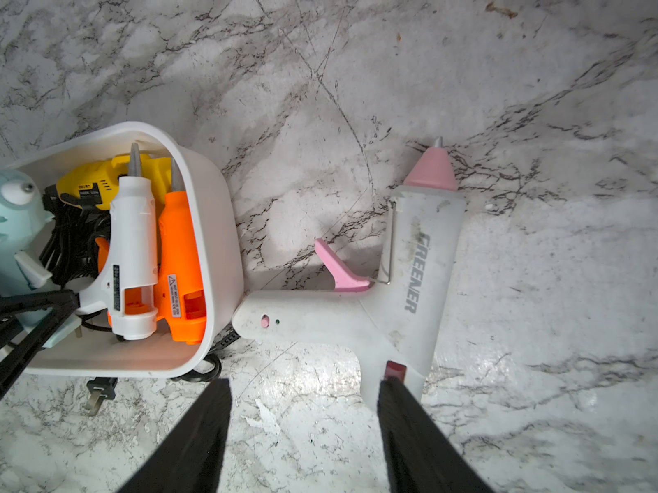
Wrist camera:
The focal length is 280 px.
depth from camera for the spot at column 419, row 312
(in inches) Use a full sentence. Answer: From the lens, the spot at column 419, row 312 is about 6.5 in away.
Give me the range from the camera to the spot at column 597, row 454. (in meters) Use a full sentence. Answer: The spot at column 597, row 454 lies at roughly 0.194 m from the camera.
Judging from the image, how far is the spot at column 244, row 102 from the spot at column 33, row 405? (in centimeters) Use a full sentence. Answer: Between the spot at column 244, row 102 and the spot at column 33, row 405, the distance is 43.3 cm.
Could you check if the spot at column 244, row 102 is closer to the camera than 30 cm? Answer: Yes.
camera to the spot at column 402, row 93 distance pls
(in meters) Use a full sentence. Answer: From the viewpoint of this photo, the spot at column 402, row 93 is 0.191 m away.
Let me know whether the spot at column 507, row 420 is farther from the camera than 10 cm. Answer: Yes.
